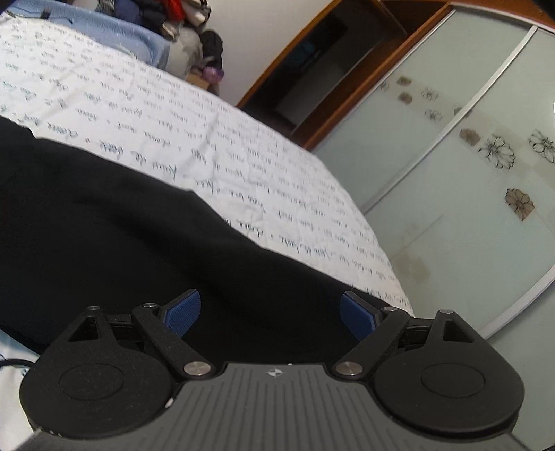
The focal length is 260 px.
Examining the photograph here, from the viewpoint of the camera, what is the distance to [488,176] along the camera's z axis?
0.699 meters

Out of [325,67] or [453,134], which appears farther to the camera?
[325,67]

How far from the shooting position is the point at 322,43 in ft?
9.918

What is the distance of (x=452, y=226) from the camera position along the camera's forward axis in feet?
2.554

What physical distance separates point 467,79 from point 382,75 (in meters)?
0.651

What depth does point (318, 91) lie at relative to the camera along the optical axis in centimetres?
340.1

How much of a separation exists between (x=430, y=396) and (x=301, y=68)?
414.3 cm

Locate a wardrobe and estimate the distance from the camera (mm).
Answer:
(451, 194), 821 mm

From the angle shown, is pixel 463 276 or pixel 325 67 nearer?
pixel 463 276

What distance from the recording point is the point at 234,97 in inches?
93.82

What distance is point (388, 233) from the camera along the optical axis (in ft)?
3.308

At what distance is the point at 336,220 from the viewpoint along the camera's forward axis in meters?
0.612

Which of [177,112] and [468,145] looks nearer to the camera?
[177,112]

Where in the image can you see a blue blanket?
(114, 27)

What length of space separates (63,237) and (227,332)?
0.171m

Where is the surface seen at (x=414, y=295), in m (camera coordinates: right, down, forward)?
(0.507, 0.226, 0.818)

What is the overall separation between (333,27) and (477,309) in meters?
3.697

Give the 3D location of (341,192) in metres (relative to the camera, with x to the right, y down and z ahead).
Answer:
(0.218, -0.130, 0.816)

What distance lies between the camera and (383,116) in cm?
128.7
